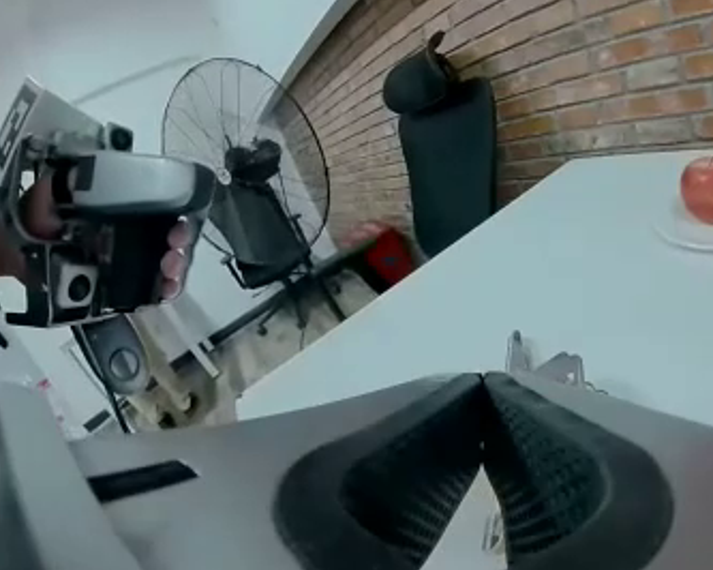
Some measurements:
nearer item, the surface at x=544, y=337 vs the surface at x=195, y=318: surface at x=544, y=337
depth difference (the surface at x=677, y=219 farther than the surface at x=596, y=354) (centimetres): 3
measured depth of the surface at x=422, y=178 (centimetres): 100
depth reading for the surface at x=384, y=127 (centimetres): 129
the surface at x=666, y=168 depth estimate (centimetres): 36
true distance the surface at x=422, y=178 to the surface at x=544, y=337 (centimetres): 83
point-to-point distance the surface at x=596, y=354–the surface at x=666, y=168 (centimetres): 44
